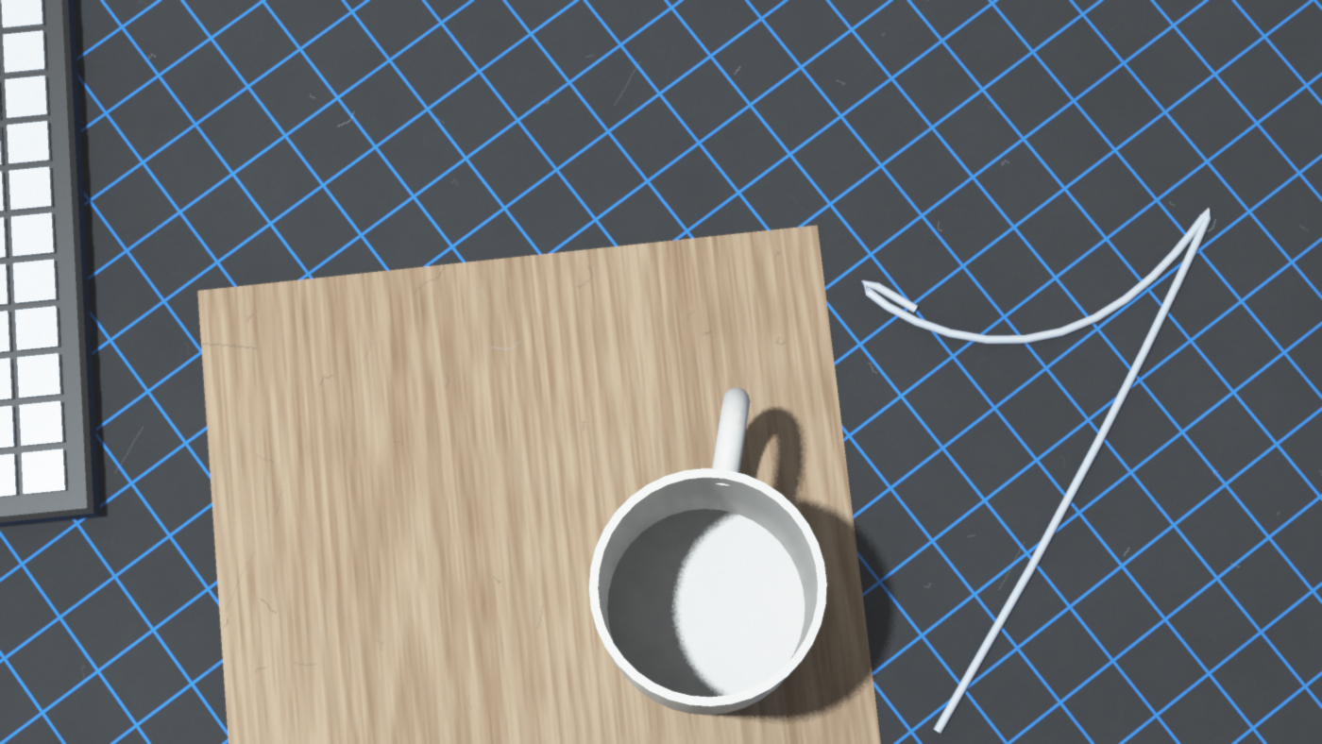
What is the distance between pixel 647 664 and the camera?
0.853 meters

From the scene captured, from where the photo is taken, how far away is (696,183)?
894mm

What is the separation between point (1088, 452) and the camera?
0.869 m

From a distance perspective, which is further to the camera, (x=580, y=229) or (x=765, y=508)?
(x=580, y=229)

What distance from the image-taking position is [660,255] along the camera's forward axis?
0.887 metres

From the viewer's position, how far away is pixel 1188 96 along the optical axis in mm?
898

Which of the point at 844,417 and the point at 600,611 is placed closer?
the point at 600,611

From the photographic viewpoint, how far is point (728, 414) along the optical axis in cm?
79.5

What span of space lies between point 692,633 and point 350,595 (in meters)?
0.134

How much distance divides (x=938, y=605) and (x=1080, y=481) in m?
0.074

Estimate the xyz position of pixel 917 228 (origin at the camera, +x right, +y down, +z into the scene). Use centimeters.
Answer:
(10.3, -5.8, 88.9)

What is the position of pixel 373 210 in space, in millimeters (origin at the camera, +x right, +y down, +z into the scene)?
(-116, -65, 893)

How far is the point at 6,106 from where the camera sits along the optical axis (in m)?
0.889

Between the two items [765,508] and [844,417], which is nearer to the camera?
[765,508]

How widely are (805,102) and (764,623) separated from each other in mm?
212

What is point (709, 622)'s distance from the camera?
0.856m

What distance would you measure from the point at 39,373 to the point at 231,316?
77 millimetres
